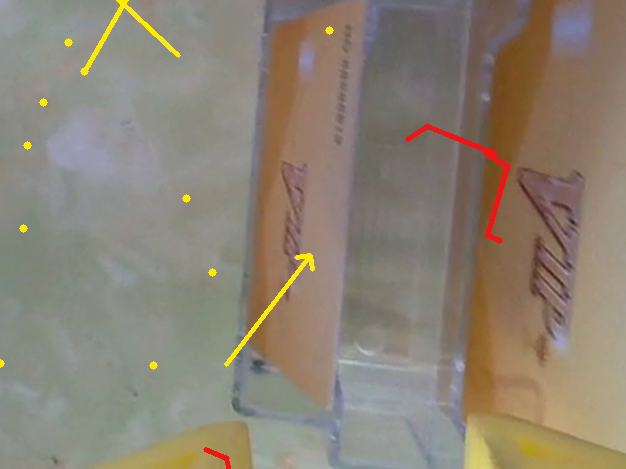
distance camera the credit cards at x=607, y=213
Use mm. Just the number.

106

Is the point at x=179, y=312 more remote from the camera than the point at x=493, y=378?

Yep

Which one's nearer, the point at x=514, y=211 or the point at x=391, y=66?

point at x=514, y=211

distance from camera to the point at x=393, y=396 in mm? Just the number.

195

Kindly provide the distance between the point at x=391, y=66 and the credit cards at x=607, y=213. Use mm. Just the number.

92

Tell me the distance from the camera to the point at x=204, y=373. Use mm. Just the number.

200

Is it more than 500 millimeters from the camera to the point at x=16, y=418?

Nope

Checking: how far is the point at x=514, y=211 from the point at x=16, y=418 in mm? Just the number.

157

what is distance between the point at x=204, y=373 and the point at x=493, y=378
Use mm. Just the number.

95

